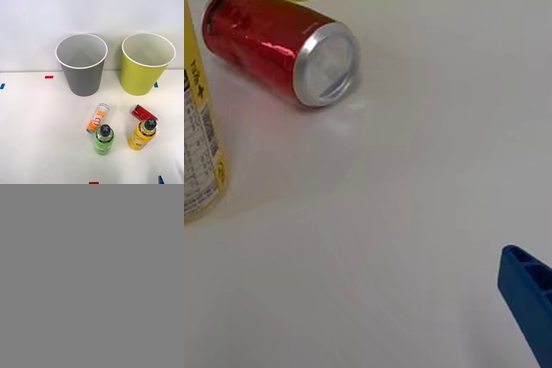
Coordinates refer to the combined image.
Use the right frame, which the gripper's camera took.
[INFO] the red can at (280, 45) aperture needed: 5.7 cm
